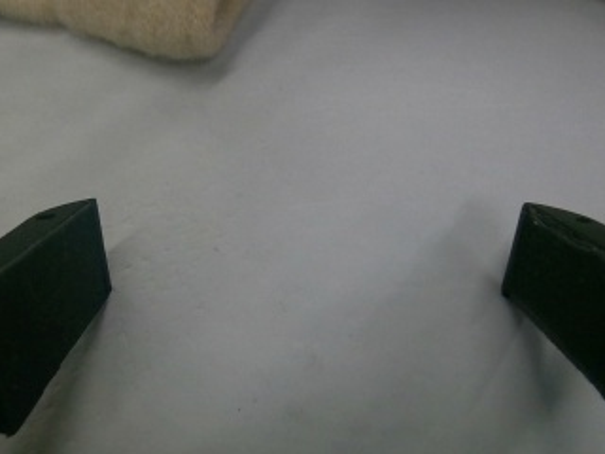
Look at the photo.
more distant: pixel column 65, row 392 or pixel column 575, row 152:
Pixel column 575, row 152.
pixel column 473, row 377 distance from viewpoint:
9 cm.
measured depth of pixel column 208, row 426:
8 cm.
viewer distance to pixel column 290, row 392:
9 cm.
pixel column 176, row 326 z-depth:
9 cm.
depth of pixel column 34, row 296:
6 cm.
